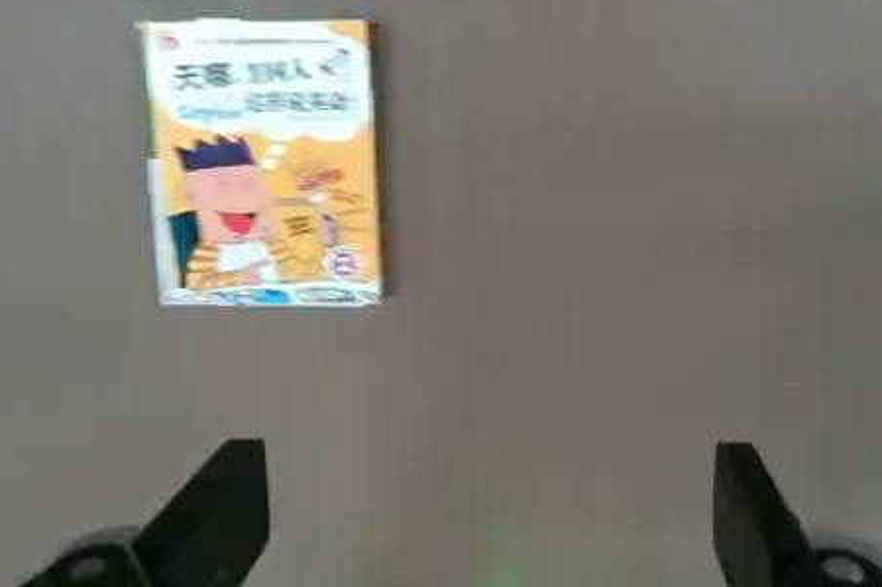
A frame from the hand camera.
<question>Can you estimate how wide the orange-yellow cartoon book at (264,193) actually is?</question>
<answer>7.3 in</answer>
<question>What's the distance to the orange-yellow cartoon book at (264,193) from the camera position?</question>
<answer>24.8 in</answer>
